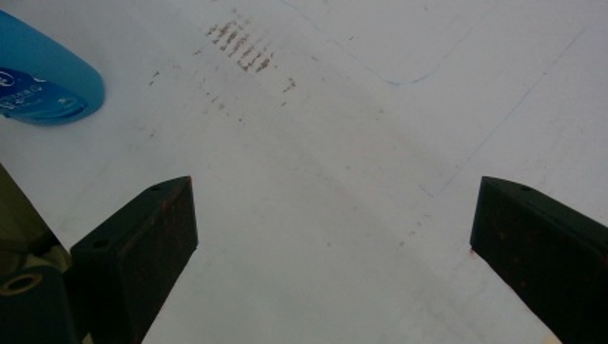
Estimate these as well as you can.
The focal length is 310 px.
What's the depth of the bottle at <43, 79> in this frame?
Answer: Its depth is about 261mm.
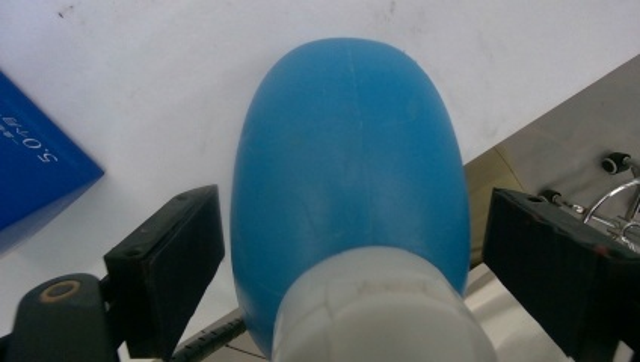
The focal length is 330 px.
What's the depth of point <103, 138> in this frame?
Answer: Its depth is about 214mm.
